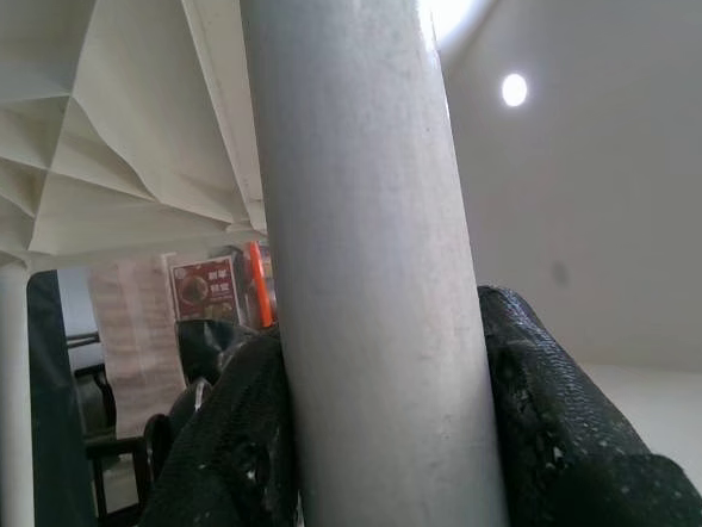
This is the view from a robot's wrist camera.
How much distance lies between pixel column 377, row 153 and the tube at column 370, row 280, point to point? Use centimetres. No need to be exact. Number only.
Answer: 2
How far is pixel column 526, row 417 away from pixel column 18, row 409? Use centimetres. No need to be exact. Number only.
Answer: 56
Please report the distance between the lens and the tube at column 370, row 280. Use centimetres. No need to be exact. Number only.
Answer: 7
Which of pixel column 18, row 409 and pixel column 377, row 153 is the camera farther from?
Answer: pixel column 18, row 409
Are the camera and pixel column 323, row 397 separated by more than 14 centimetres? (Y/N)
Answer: N
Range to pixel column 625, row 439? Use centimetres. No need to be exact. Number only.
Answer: 6
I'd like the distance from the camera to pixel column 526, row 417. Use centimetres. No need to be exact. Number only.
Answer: 6
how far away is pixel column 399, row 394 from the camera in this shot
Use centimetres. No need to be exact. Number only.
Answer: 7
